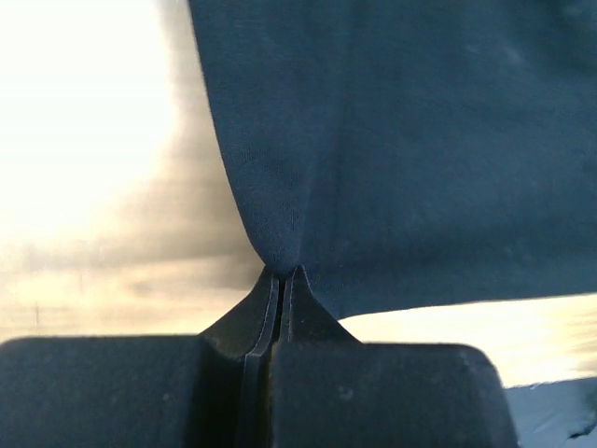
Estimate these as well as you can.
Prompt: What's the depth of point x=41, y=212 in this frame? A rough figure will do.
Response: The depth is 5in.

Prompt: Point x=548, y=27 — depth? A rough figure will do.
Response: Maybe 5in.

Prompt: Quick one: depth of point x=81, y=81? A rough figure will do.
Response: Estimated at 5in.

Prompt: Between point x=89, y=78 and point x=482, y=140, which is nearer the lens?
Response: Looks like point x=89, y=78.

Prompt: I'd like the distance from the camera to point x=23, y=192. A rough figure will do.
Response: Looks like 5in.

Prompt: Point x=31, y=162 is how far from the camera? A rough figure will do.
Response: It's about 5in away.

Prompt: How far is it from point x=548, y=27 over to point x=81, y=81? A rough figure will do.
Response: Somewhere around 7in.

